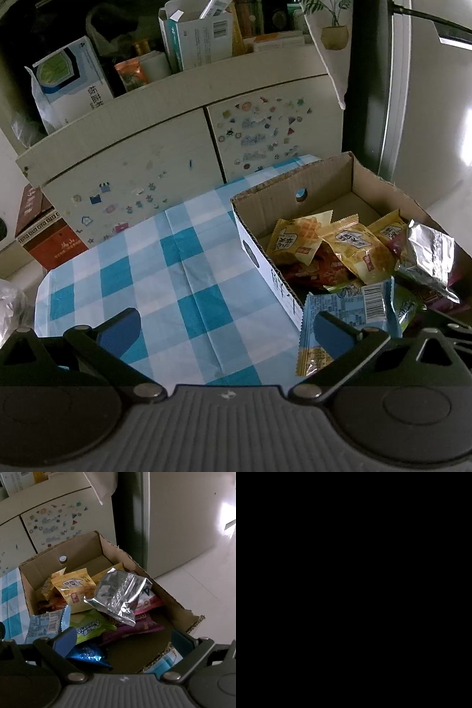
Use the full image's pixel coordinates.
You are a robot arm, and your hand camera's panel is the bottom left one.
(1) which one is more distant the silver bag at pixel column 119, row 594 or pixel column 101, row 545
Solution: pixel column 101, row 545
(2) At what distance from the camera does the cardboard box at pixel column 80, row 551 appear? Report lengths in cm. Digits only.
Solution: 34.8
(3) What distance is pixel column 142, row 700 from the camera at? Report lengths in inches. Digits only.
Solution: 1.7
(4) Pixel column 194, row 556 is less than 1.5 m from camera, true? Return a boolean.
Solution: true
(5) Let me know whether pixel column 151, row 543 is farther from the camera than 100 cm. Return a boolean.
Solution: false
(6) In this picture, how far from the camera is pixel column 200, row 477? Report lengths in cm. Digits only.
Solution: 39.7
